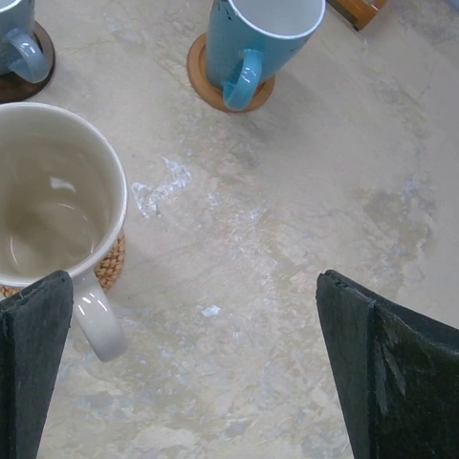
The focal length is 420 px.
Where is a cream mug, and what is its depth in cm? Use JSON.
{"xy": [26, 181], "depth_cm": 26.5}
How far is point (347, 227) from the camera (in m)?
0.408
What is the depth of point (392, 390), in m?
0.093
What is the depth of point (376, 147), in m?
0.438
